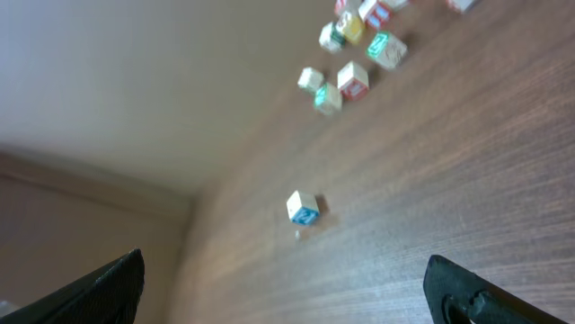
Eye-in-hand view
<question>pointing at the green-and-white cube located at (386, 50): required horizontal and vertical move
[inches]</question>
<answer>right: 4.7 in; up: 1.9 in</answer>
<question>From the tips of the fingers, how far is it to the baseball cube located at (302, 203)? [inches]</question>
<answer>11.1 in</answer>
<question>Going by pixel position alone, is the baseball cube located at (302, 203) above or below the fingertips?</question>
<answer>above</answer>
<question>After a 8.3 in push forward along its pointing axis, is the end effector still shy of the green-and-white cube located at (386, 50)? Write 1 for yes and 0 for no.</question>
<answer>1</answer>
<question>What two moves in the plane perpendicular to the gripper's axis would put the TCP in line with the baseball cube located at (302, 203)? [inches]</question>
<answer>right: 0.8 in; down: 5.3 in</answer>
